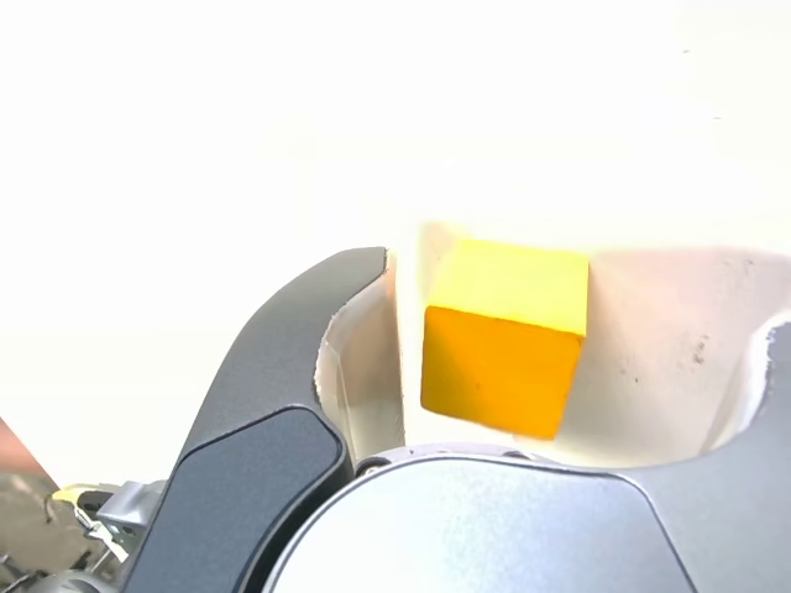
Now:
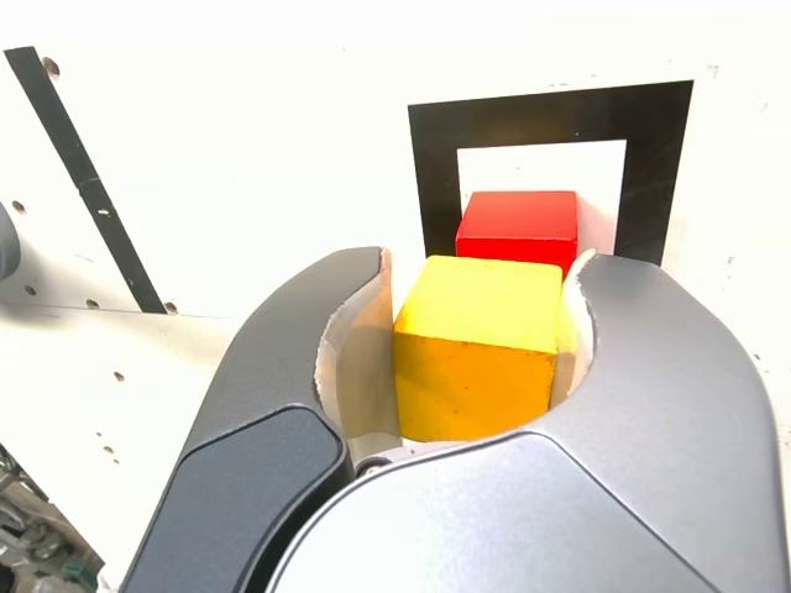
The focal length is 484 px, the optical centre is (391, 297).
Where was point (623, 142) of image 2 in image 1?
out of view
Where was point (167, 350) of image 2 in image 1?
out of view
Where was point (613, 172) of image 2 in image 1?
out of view
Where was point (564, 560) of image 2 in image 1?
out of view
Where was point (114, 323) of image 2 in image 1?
out of view
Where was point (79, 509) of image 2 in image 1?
out of view
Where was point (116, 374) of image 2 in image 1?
out of view
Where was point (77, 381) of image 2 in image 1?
out of view
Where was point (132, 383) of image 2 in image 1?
out of view
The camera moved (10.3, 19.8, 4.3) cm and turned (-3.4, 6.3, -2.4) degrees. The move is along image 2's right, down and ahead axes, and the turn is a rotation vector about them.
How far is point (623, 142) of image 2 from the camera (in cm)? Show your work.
Match in image 1: out of view, so can't triangulate
Depth ≈ 17.2 cm
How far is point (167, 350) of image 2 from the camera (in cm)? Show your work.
Match in image 1: out of view, so can't triangulate
Depth ≈ 31.9 cm
